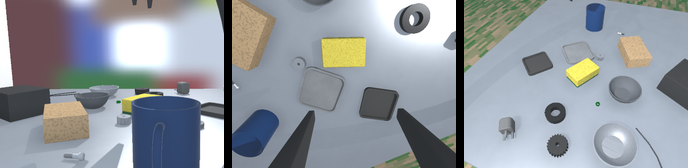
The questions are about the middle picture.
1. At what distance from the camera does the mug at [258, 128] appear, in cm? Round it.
Approx. 38 centimeters.
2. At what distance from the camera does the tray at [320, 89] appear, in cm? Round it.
Approx. 42 centimeters.
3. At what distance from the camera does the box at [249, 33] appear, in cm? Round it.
Approx. 31 centimeters.
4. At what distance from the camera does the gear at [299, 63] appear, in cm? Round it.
Approx. 39 centimeters.
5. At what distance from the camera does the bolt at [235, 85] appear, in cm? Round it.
Approx. 41 centimeters.
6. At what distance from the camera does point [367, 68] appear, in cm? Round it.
Approx. 40 centimeters.
